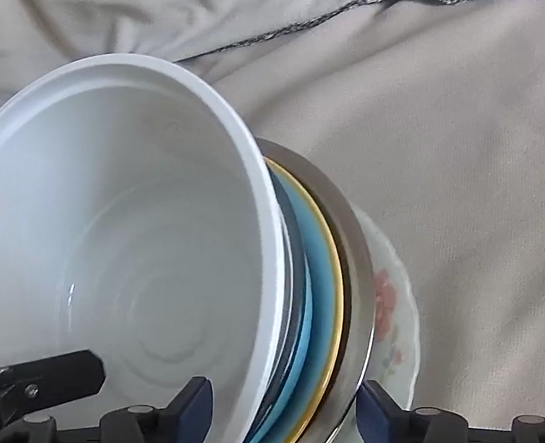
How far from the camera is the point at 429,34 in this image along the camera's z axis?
0.326 metres

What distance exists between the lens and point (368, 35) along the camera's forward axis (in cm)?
35.5

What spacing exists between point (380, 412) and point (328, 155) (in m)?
0.210

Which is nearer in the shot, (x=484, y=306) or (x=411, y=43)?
(x=484, y=306)

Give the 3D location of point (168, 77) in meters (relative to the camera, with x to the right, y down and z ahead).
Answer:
(-0.029, -0.041, 0.125)

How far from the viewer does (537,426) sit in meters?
0.075

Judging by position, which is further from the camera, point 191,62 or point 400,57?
point 191,62

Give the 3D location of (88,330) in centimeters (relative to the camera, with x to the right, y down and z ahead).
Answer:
(-7.3, 4.1, 17.1)

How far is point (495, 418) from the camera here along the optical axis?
0.179m

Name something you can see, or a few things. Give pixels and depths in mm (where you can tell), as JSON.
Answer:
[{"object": "yellow-rimmed blue plate", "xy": [320, 306]}, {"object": "tilted white bowl", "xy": [99, 230], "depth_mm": 172}, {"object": "steel bowl", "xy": [355, 280]}, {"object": "floral plate", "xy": [393, 306]}]

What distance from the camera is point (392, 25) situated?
0.353 m

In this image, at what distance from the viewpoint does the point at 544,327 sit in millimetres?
192

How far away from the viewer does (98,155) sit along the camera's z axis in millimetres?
158

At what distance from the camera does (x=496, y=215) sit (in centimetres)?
23.2

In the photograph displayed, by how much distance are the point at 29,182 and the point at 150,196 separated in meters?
0.046

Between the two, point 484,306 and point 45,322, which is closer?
point 45,322

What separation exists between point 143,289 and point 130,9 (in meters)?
0.372
